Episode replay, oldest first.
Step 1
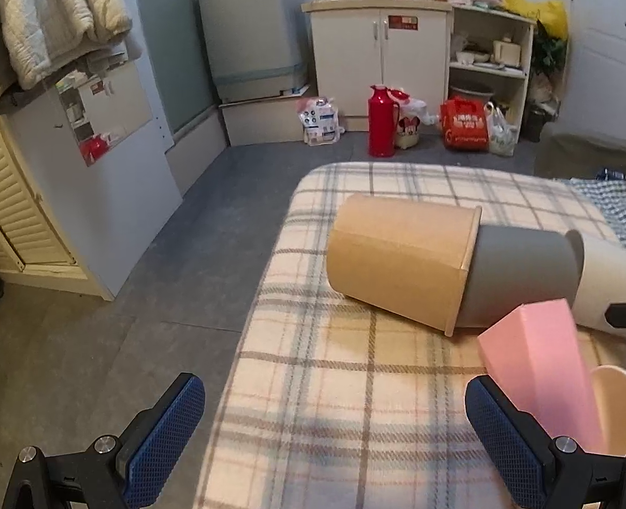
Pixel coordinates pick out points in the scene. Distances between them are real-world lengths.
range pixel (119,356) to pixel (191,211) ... 0.73 metres
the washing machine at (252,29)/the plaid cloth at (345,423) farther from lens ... The washing machine
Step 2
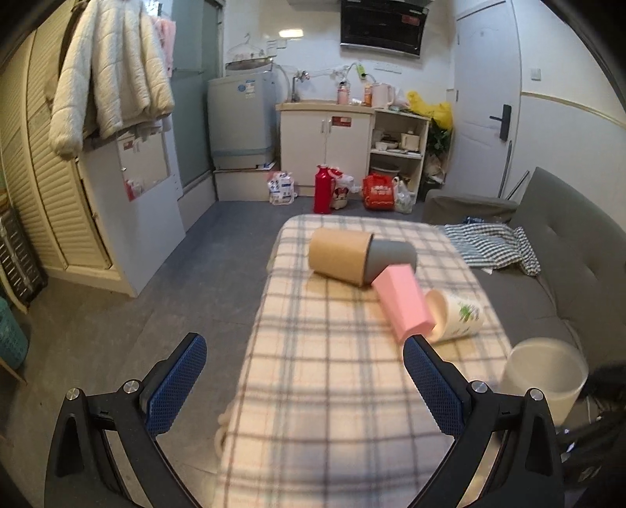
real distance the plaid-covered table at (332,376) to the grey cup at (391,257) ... 0.19 metres
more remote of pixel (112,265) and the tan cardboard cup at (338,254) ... Pixel (112,265)
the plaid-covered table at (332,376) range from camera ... 0.26 metres
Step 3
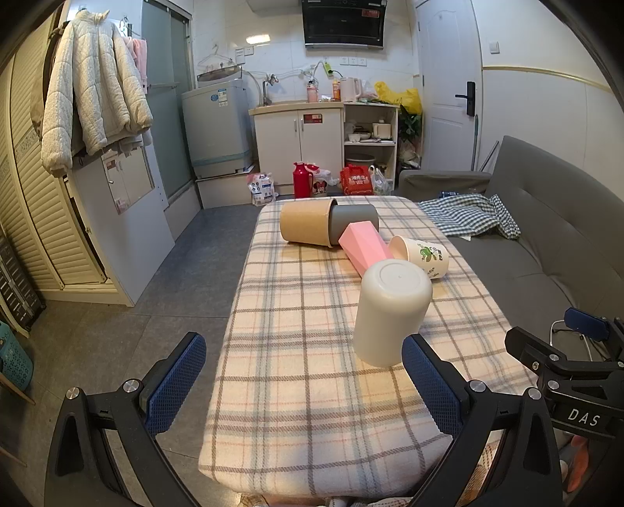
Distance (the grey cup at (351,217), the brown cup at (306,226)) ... 0.08 metres
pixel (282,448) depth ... 0.17 metres
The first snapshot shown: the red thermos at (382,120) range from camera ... 1.37 metres
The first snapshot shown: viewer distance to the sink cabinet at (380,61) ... 1.43 metres
